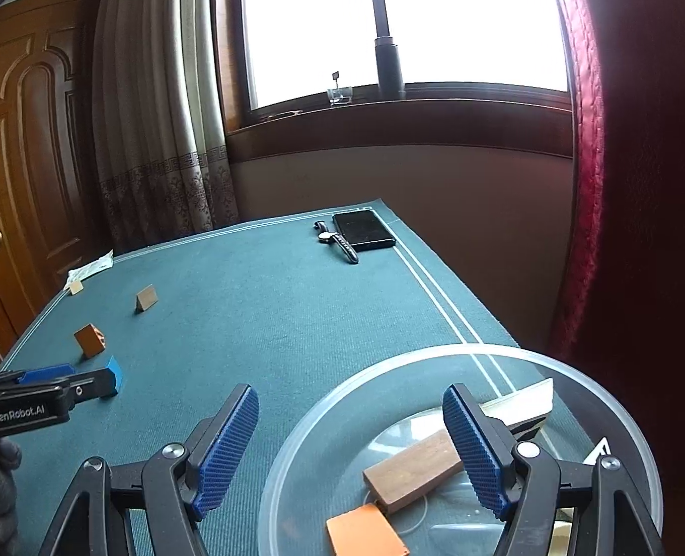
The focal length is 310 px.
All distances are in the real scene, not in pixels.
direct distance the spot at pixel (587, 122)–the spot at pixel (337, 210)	52.5 cm
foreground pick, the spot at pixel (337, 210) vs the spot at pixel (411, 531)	the spot at pixel (411, 531)
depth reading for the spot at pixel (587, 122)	35.3 cm
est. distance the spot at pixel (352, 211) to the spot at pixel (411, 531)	56.3 cm
